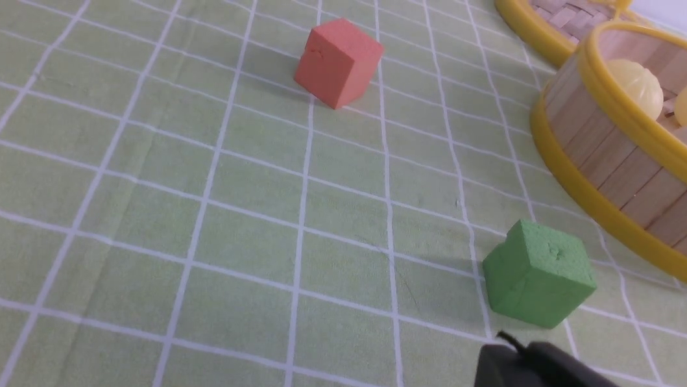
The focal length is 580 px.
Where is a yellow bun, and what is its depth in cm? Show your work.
Location: (636, 80)
Opposite edges: (617, 59), (662, 107)
Size in the image = sqrt((662 - 617)^2 + (107 - 59)^2) = 66 px
Actual size ≈ 4.4 cm
Distance = focal length * actual size / size in the image = 580 * 4.4 / 66 = 38.7 cm
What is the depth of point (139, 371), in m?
0.207
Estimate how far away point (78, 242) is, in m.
0.235
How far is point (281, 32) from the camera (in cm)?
40.3
